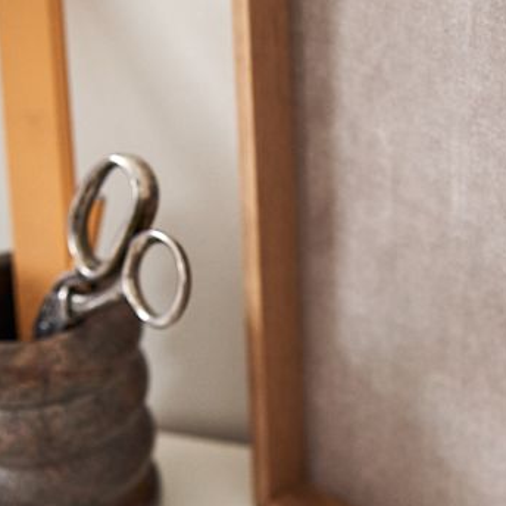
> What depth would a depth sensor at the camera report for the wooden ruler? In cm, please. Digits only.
100.4
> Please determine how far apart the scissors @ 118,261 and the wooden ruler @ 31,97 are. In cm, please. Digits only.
9.1
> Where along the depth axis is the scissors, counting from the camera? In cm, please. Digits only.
95.3
